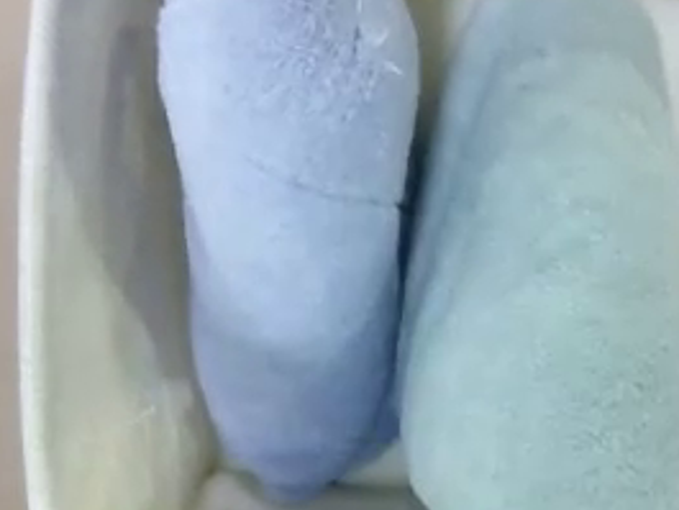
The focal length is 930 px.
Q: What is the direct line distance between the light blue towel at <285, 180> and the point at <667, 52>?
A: 17.6 centimeters
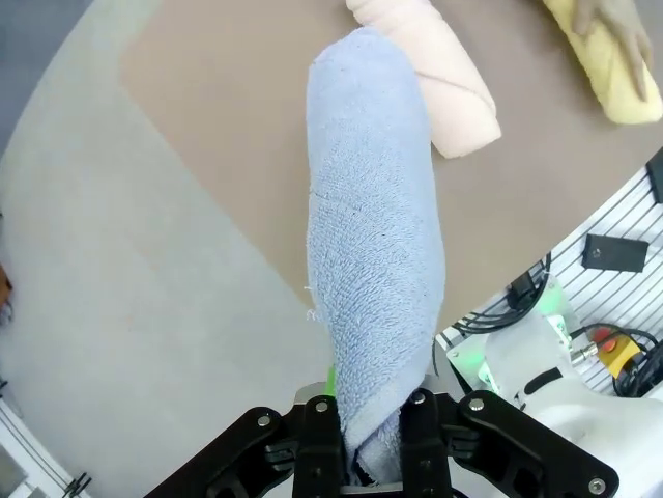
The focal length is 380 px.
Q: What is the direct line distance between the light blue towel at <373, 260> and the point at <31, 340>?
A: 264.0 centimeters
